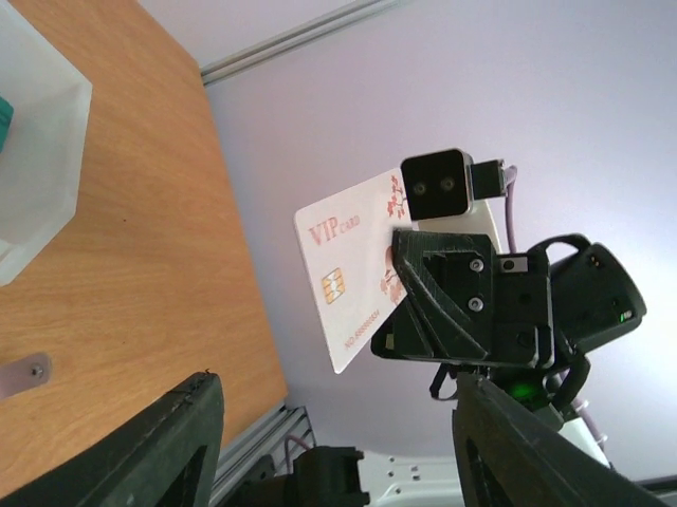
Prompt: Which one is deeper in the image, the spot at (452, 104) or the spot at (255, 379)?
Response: The spot at (452, 104) is farther.

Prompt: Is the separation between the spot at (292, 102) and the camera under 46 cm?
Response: no

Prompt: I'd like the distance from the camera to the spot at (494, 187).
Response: Roughly 24.9 cm from the viewpoint.

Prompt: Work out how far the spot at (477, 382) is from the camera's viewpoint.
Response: I'd say 8.5 cm.

